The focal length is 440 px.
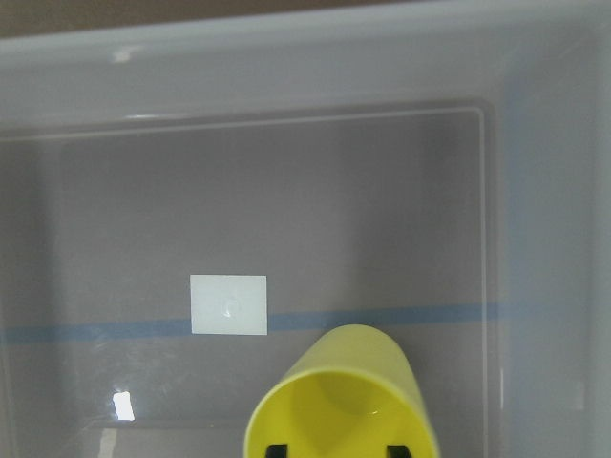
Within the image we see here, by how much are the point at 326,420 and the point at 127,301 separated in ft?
0.428

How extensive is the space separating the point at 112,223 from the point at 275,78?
0.129 meters

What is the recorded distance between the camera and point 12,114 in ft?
0.770

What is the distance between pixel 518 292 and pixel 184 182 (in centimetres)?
18.5

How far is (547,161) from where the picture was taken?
0.183 meters

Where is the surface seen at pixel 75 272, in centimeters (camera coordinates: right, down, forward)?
(-13.4, 2.4, 25.8)

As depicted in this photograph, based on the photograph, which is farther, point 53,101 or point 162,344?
point 162,344

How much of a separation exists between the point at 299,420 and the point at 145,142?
168mm

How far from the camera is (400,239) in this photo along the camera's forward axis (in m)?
0.243

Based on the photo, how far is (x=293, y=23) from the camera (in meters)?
0.140

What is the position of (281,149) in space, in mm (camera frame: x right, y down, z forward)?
(-14, -45, 242)

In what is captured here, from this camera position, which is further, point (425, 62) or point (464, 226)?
point (464, 226)

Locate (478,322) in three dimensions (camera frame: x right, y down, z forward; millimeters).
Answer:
(95, 50, 244)

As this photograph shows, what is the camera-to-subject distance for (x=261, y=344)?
0.834 ft

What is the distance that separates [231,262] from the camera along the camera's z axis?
0.251 meters

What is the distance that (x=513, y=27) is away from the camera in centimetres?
14.7

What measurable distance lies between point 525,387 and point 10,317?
0.956 ft

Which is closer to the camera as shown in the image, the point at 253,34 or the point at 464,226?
the point at 253,34

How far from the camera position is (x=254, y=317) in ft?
0.829

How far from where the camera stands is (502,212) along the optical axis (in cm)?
23.4

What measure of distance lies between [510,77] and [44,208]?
0.257m

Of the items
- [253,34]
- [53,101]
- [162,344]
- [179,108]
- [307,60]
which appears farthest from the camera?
[162,344]

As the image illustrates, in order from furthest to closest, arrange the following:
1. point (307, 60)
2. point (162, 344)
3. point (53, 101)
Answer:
point (162, 344) > point (53, 101) > point (307, 60)
